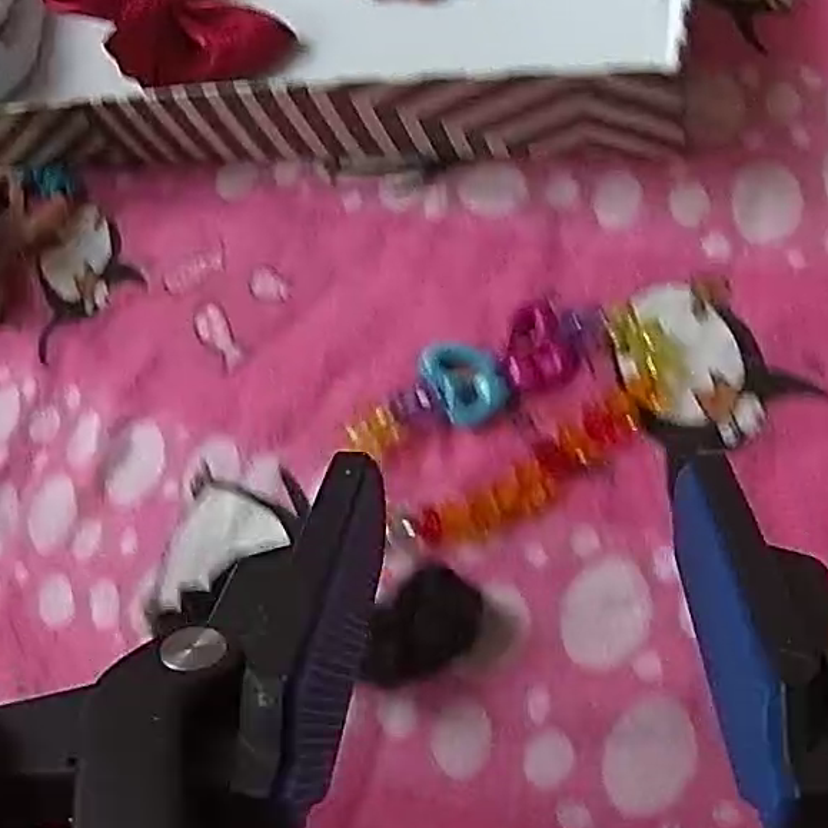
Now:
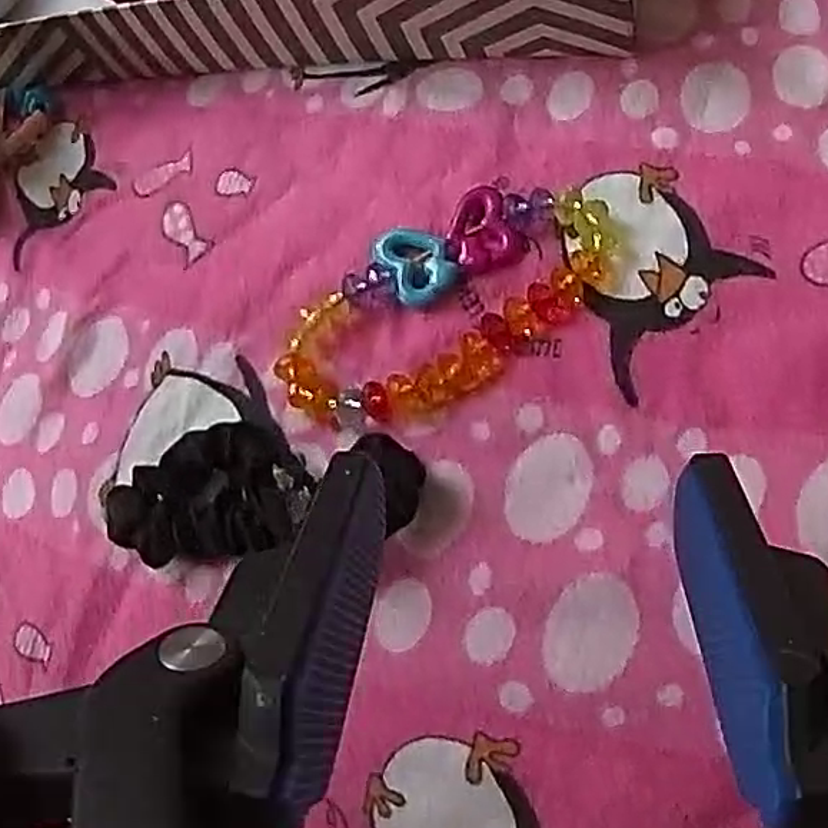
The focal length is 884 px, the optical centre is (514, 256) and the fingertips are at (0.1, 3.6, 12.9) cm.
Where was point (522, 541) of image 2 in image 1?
[580, 666]
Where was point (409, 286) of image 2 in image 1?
[459, 403]
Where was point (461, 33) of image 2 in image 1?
[505, 133]
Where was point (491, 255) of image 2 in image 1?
[544, 375]
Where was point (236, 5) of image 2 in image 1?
[269, 99]
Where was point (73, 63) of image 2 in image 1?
[94, 145]
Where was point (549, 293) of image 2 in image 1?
[604, 416]
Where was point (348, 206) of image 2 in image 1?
[392, 315]
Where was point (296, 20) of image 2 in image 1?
[332, 116]
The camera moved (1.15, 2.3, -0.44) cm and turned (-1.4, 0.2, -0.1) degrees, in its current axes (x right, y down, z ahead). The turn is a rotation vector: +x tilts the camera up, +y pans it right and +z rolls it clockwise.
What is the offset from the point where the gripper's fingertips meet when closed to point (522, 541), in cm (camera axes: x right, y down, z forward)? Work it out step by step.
Same point in image 1: (580, 666)
Lens distortion: too large to triangulate
Depth: about 17.9 cm
Right of the camera: about 0.2 cm
Down from the camera: about 6.0 cm
From the fingertips = (right, down, depth) - fingertips = (0.2, 6.0, 17.9) - (0.1, 3.6, 12.9) = (0.1, 2.4, 5.0) cm
Between the fingers? no
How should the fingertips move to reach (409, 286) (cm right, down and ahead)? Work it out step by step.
Same point in image 1: (459, 403)
Lens distortion: small
Corrected for the turn = (459, 403) rotated by (1.4, -0.2, 0.1) degrees = (456, 381)
Shift in y = 381 - 286 = 95 px
Pixels from centre = 381 - 256 = 125 px
Depth = (focal length * move down - pixels from centre * move ahead) / shift = (884 * 2.3 - 125 * (-0.44)) / 95 = (2033.2 - (-55)) / 95 = 2088.2 / 95 = 22.0 cm
Right of the camera = (x - centre x) * depth / focal length = (409 - 514) * 22.0 / 884 = -2.6 cm
Down from the camera = (y - centre y) * depth / focal length = (286 - 256) * 22.0 / 884 = 0.7 cm
From the fingertips = (right, down, depth) - fingertips = (-2.6, 0.7, 22.0) - (0.1, 3.6, 12.9) = (-2.7, -2.9, 9.1) cm
Between the fingers? no
